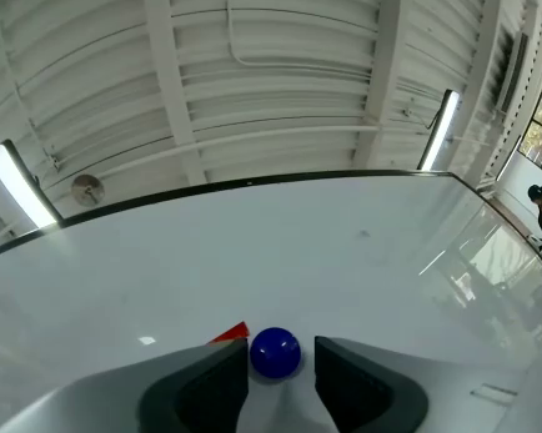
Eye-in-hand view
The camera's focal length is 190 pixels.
In this picture, how far from the camera is the spot at (146, 145)?

roughly 113.8 centimetres

At what distance from the camera does the blue magnet located at (275, 355) appear?

roughly 8.2 centimetres

As seen in the photo, which lies farther from the camera: the spot at (314, 119) or the spot at (256, 190)?

the spot at (314, 119)

